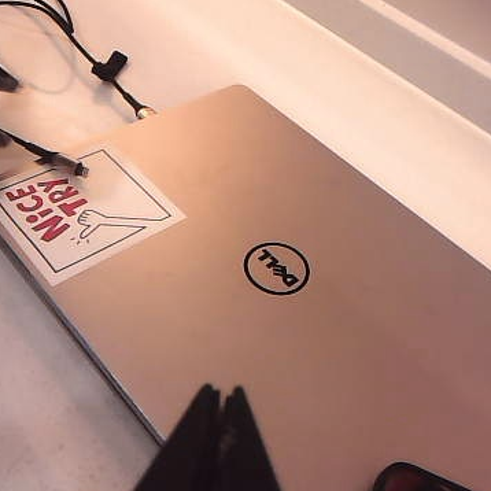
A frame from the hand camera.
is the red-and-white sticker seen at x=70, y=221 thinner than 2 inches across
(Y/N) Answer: N
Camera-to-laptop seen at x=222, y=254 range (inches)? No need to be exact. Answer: 15
